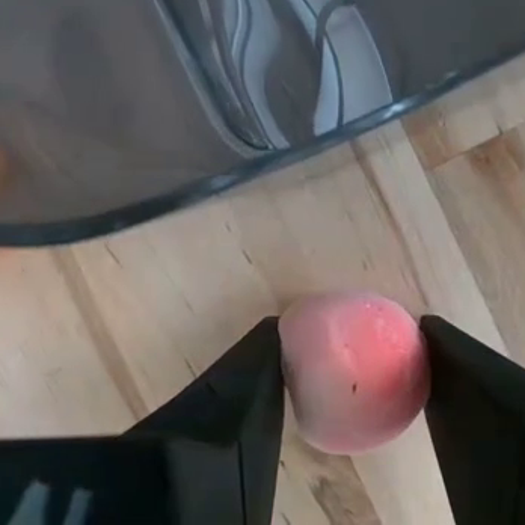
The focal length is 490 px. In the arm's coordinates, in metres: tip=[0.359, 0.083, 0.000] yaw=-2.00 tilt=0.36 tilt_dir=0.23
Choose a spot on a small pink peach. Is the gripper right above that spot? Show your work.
Small pink peach: pixel (355, 368)
Going straight down, the gripper lands at: (358, 338)
Gap right in the image ≈ 0.002 m
Gap up in the image ≈ -0.001 m
Image right, in the arm's axes = (cos(yaw), sin(yaw)) = (cos(-2.00), sin(-2.00)) = (-0.416, -0.909)
Image up, in the arm's axes = (-sin(yaw), cos(yaw)) = (0.909, -0.416)
Move = gap right × image right + gap up × image up = 0.002 × (-0.416, -0.909) + (-0.001) × (0.909, -0.416) = (-0.002, -0.001) m
New position = tip + move = (0.359, 0.083) + (-0.002, -0.001) = (0.357, 0.082) m
Length of the move = √((-0.002)² + (-0.001)²) = 0.002 m
Lined up (within 0.02 m)? 0.002 < 0.02, so yes
